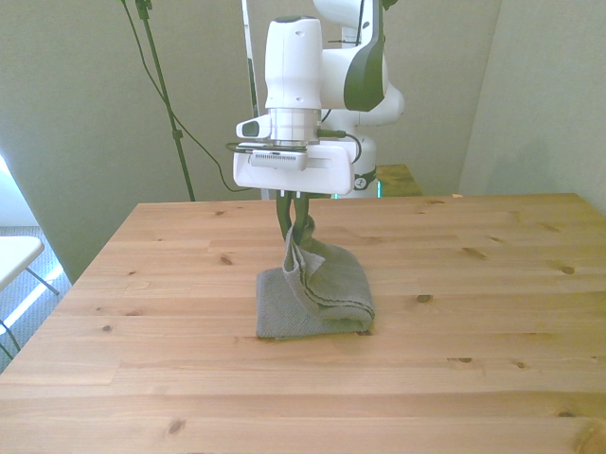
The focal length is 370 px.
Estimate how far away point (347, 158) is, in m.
0.553
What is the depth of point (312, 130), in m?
0.556
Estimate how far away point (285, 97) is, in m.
0.532
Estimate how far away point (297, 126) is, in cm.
54.1
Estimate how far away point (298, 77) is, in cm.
52.2
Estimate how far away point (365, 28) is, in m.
0.616
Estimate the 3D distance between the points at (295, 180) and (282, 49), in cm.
18.7
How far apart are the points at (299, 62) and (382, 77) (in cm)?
13.9
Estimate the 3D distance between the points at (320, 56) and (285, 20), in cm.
6.7
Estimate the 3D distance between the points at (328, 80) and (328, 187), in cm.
17.1
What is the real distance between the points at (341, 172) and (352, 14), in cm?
32.9
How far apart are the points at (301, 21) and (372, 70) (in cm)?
12.9
